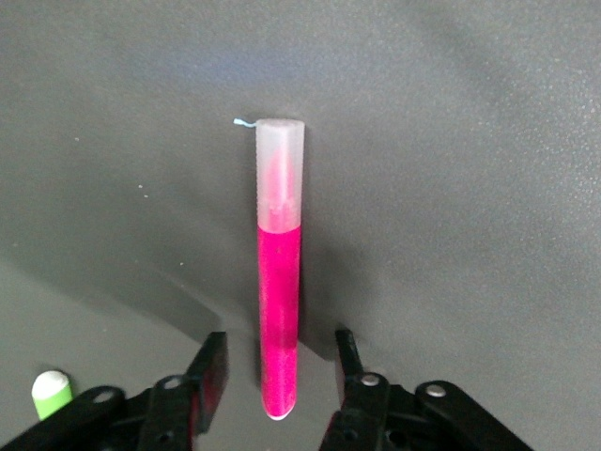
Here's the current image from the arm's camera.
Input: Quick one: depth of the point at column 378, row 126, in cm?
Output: Roughly 11.8 centimeters.
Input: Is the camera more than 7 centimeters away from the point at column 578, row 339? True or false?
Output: True.
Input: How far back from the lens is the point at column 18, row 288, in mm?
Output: Roughly 173 millimeters.
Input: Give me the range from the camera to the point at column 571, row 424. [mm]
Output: Roughly 159 millimeters.
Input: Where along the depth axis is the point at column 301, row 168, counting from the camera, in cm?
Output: Roughly 12.3 centimeters.
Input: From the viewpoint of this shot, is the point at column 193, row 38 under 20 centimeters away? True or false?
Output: True.
